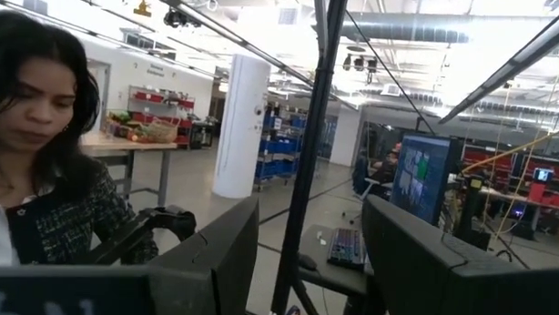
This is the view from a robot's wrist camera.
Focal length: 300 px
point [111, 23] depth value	5.11m.
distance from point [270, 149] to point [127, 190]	3.05m.
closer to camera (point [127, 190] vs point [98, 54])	Point [127, 190].
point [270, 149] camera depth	5.94m.
